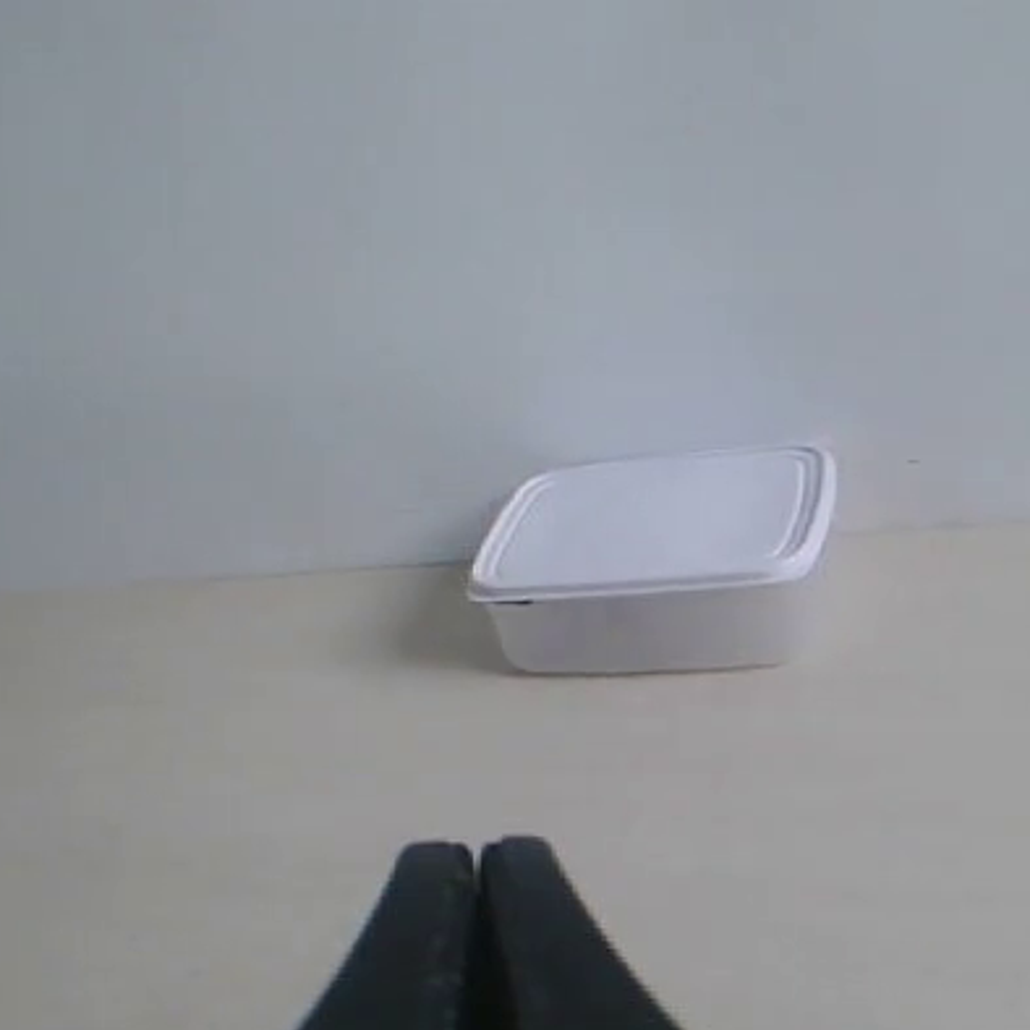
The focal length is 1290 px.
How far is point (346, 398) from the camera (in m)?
0.785
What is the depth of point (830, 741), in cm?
59.4
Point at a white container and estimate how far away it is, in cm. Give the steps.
Location: (657, 560)
Opposite edges: (470, 576), (822, 554)
Apparent size = sqrt((822 - 470)**2 + (576 - 554)**2) = 353 px
True size ~ 18.4 cm
Depth = focal length * true size / apparent size = 1290 * 18.4 / 353 = 67.2 cm
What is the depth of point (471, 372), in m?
0.747
